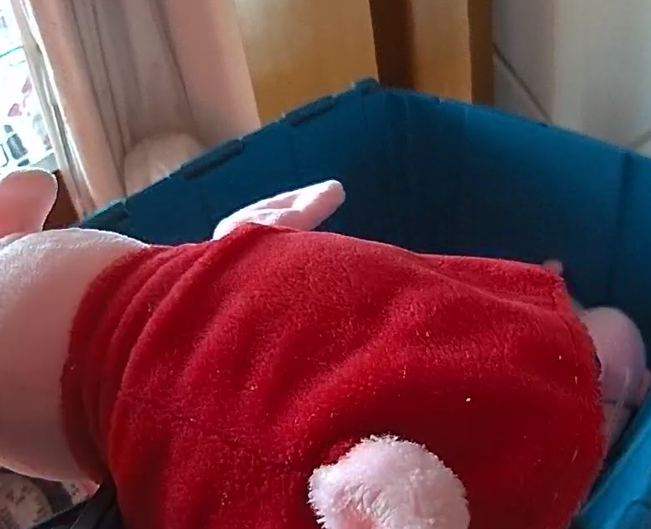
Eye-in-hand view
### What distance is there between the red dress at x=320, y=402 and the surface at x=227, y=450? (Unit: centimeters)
1.6cm

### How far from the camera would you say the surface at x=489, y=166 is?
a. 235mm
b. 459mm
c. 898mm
b

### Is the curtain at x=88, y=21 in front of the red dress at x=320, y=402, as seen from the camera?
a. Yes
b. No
b

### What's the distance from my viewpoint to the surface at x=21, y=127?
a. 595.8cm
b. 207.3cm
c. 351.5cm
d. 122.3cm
d

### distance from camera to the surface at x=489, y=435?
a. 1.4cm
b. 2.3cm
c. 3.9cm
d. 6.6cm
d

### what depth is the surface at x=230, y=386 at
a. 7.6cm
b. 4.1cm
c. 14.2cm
a

